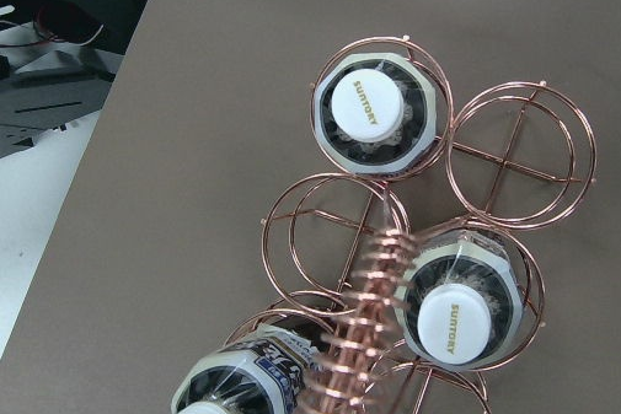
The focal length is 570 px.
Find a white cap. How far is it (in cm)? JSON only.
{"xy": [455, 318], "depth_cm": 24.8}
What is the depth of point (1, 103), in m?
0.462
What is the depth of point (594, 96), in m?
0.443
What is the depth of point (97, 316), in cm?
48.1
